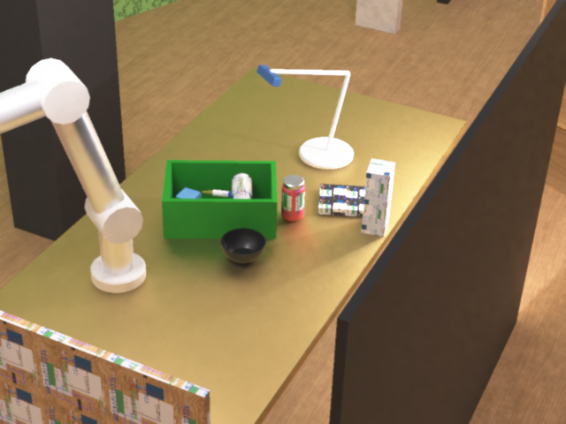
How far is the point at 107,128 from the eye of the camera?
4.024 meters

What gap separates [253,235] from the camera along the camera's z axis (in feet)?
9.021

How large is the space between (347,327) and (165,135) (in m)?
3.100

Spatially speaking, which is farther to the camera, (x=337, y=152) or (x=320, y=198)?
(x=337, y=152)

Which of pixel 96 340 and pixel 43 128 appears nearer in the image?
pixel 96 340

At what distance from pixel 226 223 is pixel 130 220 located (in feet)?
1.120

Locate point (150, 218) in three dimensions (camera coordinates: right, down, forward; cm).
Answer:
(-36.0, 1.8, 285.9)

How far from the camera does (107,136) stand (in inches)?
159.05

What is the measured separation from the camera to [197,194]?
9.400 feet

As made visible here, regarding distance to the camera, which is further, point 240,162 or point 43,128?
point 43,128

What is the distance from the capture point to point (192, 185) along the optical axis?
9.569 ft

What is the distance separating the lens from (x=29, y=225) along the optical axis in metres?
4.009

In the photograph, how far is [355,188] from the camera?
2.970 meters

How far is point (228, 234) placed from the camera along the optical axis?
273.7cm

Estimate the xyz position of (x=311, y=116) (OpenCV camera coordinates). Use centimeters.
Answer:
(9.2, -30.6, 333.9)

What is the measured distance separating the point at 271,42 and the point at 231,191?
2.642 metres

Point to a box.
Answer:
(378, 197)

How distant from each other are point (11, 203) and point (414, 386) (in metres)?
2.185

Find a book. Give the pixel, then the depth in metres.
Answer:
(341, 200), 2.921 metres
